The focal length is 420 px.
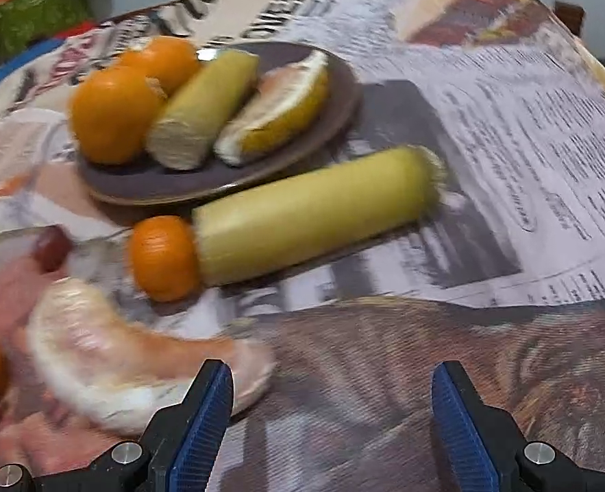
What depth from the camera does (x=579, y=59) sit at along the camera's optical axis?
356 mm

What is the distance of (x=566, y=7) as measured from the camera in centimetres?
64.8

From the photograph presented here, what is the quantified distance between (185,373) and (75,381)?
1.67 inches

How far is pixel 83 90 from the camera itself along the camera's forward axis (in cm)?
22.3

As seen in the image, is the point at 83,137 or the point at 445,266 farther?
the point at 83,137

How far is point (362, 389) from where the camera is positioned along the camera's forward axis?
14.5 centimetres

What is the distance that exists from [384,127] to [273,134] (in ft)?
0.219

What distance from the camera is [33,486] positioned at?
6.3cm

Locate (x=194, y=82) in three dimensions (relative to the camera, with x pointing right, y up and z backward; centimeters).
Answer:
(-6.9, 10.3, -24.7)

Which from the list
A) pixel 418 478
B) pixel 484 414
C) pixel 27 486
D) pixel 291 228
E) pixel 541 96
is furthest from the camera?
pixel 541 96

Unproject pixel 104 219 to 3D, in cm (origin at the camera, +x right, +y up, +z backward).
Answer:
(-11.7, 1.7, -23.1)

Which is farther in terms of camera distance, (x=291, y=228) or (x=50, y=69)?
(x=50, y=69)

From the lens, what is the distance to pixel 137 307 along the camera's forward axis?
18.1 cm

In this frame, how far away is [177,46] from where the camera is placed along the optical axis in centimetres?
26.1

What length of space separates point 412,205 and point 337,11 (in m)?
0.367

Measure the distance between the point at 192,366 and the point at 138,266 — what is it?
0.051 metres

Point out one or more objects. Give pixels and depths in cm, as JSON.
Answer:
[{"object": "pomelo segment", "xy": [137, 362], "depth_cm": 14.0}]

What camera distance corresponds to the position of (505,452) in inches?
2.81
